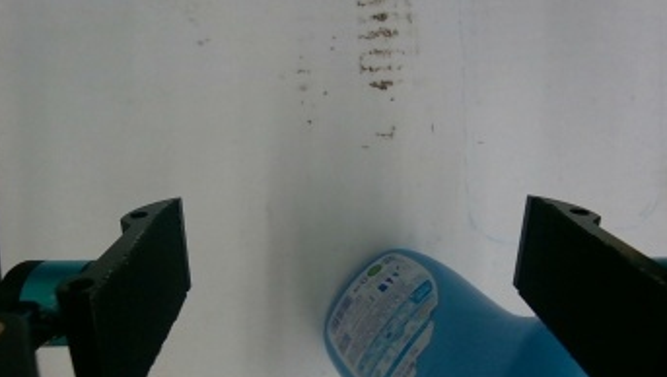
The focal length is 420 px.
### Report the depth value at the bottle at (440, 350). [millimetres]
It's 185 mm away.

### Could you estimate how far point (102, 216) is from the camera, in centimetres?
It's roughly 24.3 cm from the lens.

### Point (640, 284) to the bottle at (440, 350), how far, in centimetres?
Approximately 12.6 cm.

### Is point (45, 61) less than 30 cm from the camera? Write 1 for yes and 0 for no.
1

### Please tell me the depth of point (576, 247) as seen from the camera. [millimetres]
It's about 86 mm away.

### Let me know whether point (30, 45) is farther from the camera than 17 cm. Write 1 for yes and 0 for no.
1

